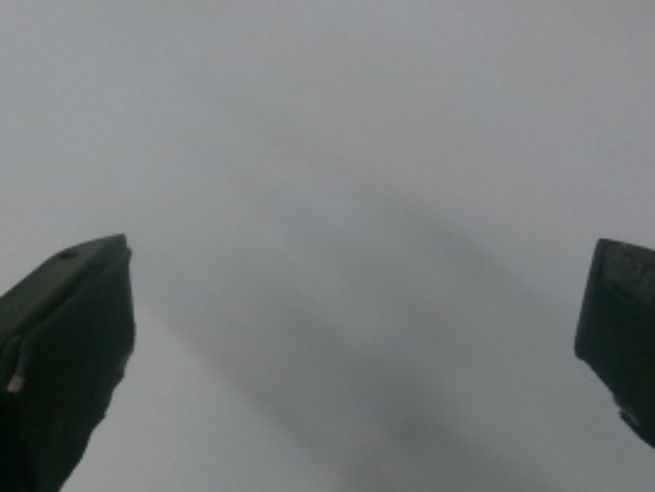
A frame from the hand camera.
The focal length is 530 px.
the spot at <524, 166> camera distance (inches): 9
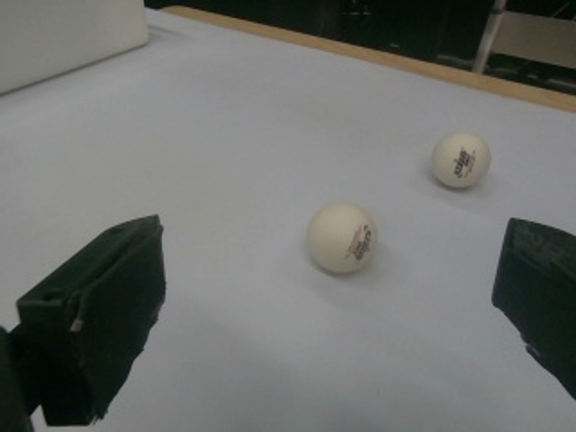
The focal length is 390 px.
the spot at <261, 375> camera distance (inches): 7
